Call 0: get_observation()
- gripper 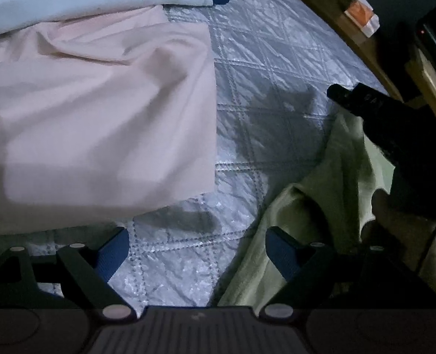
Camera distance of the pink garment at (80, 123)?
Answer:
From the lens, the pink garment at (80, 123) is about 15.1cm away.
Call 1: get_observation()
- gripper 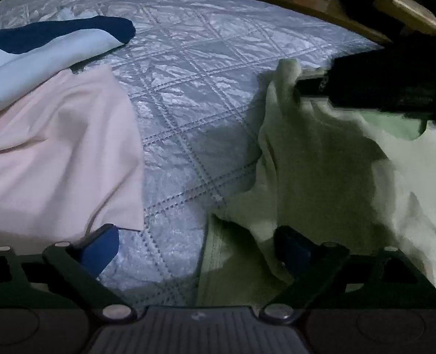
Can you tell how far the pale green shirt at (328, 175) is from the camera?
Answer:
The pale green shirt at (328, 175) sits 17.7cm from the camera.
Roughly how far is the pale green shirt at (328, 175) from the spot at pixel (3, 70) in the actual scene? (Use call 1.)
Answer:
Measured in 3D, the distance from the pale green shirt at (328, 175) to the spot at pixel (3, 70) is 25.2cm.
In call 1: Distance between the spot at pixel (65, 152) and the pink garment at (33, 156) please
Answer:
As the crow flies, the spot at pixel (65, 152) to the pink garment at (33, 156) is 2.6cm.
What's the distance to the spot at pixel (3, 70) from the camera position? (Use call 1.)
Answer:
From the lens, the spot at pixel (3, 70) is about 14.9cm away.
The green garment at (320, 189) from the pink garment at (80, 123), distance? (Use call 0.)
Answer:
Measured in 3D, the distance from the green garment at (320, 189) to the pink garment at (80, 123) is 19.5cm.
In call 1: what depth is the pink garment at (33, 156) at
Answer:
The range from the camera to the pink garment at (33, 156) is 15.5cm.
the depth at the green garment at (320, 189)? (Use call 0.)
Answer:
As far as I can tell, the green garment at (320, 189) is 22.7cm from the camera.
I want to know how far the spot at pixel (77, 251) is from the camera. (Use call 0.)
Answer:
The z-distance from the camera to the spot at pixel (77, 251) is 8.8cm.
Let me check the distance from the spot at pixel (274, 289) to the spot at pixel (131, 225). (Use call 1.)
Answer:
The Euclidean distance from the spot at pixel (274, 289) to the spot at pixel (131, 225) measures 9.0cm.
